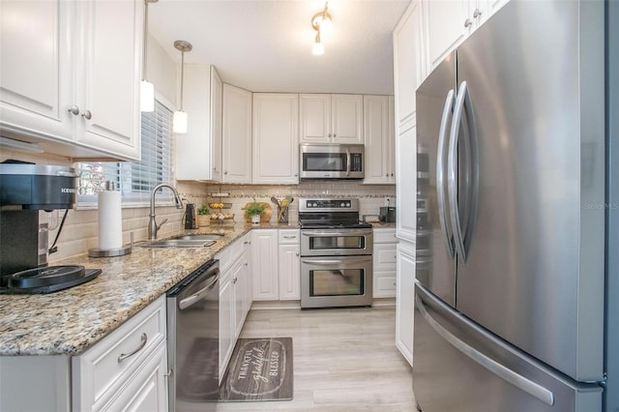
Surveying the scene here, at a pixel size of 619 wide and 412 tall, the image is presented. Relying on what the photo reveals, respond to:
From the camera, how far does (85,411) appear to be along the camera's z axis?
0.56 meters

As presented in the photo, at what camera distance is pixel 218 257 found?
159cm

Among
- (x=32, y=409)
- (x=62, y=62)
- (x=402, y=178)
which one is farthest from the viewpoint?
(x=402, y=178)

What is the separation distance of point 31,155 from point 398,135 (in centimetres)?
199

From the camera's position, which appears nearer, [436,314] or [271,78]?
[436,314]

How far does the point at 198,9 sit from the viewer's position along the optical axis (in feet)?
5.80

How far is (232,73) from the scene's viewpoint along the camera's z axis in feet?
8.90

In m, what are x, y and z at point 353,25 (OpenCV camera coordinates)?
(0.32, -1.31, 1.95)

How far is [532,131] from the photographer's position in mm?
723

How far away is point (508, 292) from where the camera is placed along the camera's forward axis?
0.80 meters

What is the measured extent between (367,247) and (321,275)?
1.90 feet

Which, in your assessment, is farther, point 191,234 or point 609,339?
point 191,234

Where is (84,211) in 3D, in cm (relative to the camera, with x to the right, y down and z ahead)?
(-118, 3, 142)

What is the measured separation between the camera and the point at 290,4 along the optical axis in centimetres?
173

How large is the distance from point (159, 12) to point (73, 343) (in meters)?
2.08

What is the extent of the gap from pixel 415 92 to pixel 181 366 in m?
1.80

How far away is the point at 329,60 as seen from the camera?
247 centimetres

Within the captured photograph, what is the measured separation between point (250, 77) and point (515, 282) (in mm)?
2856

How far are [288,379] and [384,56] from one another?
106 inches

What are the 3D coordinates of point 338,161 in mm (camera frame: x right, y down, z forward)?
(340, -524, 3209)

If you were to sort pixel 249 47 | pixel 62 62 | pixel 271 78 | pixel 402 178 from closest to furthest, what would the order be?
pixel 62 62
pixel 402 178
pixel 249 47
pixel 271 78

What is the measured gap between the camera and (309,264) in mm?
2879
